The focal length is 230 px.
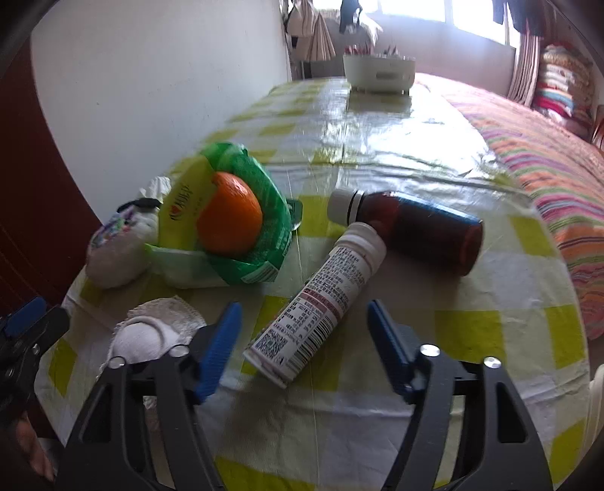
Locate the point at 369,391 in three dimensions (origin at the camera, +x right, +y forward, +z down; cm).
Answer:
(3.5, 10.2, 7.6)

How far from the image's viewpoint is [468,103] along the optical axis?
0.507 meters

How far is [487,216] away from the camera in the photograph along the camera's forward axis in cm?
17.5

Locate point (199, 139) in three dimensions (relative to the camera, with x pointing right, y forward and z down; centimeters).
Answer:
(-33.5, 63.8, -34.8)

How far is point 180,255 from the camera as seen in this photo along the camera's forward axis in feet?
0.470

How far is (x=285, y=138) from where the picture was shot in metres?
0.329

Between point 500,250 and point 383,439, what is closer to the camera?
point 383,439

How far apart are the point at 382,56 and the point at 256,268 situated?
640 millimetres

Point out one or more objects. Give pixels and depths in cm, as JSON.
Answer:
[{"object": "yellow-and-white checked table cover", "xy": [472, 325], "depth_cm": 11.4}, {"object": "brown bottle", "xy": [427, 230], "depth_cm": 12.5}, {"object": "orange", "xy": [230, 219], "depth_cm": 13.5}, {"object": "white bottle", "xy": [313, 306], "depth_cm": 11.1}, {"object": "green-and-yellow tissue pack", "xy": [179, 223], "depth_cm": 15.8}]

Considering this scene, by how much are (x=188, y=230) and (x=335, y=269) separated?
110 millimetres

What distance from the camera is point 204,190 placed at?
165mm

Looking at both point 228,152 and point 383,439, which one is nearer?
point 383,439

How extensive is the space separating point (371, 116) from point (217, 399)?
46.5cm

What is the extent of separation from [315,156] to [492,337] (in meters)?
0.265

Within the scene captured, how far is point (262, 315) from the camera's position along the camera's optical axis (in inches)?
5.58

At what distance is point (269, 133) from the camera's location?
0.353 metres

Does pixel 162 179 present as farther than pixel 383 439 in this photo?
Yes

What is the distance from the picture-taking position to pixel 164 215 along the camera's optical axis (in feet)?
0.524
